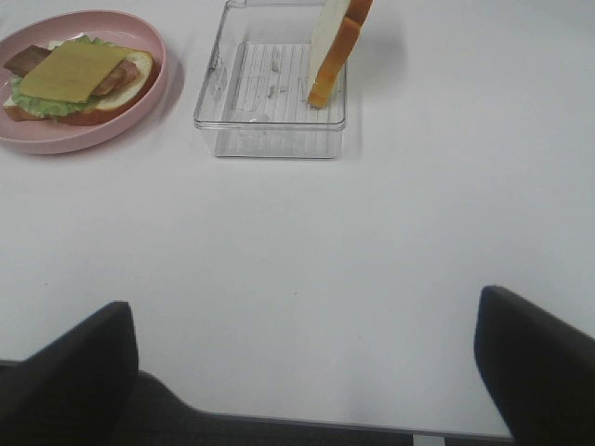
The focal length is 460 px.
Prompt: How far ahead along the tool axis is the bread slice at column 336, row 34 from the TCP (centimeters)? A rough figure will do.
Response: Roughly 31 cm

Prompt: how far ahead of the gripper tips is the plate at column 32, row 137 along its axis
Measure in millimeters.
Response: Roughly 349 mm

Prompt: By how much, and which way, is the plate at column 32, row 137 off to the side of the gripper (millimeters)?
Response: 247 mm left

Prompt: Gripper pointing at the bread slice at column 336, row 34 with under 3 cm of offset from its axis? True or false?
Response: False

